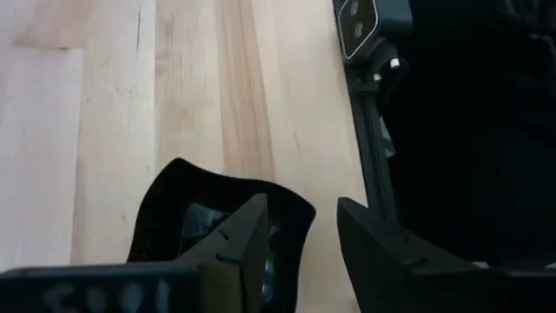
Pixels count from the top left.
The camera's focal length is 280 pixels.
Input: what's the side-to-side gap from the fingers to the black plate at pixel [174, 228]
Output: Left by 8.2cm
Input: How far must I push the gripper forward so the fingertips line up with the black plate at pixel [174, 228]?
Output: 6.5cm
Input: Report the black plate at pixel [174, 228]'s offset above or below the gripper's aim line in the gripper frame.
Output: Down by 5.3cm
